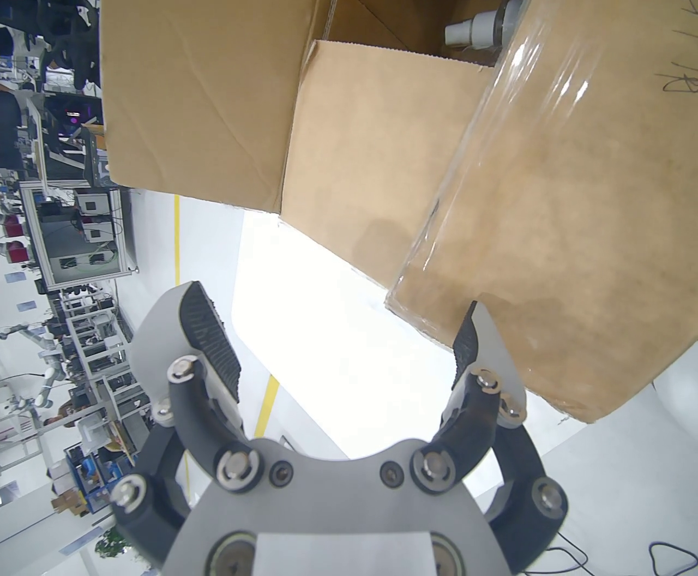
Is the camera closer to the grey cap at x=473, y=27 than to the surface at x=178, y=453?
1: No
2: Yes
1
what is distance of the surface at x=254, y=364 to the camera
1: 189.0 cm
2: 93.1 cm
1
Is the surface at x=565, y=273 at a shallower depth than the surface at x=415, y=336?
1: No
2: Yes
2
